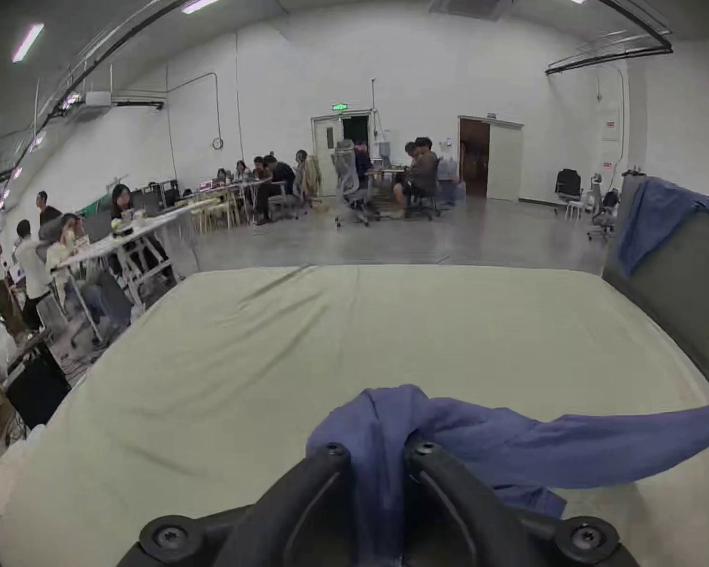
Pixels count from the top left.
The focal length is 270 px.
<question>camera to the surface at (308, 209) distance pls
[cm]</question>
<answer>490.5 centimetres</answer>
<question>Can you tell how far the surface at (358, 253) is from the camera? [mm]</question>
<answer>2761 millimetres</answer>
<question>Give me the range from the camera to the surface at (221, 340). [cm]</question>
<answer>68.0 centimetres</answer>
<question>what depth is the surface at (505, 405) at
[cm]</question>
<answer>42.4 centimetres</answer>
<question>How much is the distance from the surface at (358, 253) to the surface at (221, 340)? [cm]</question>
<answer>217.0 centimetres</answer>
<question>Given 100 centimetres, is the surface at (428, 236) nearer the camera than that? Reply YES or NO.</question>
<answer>NO</answer>
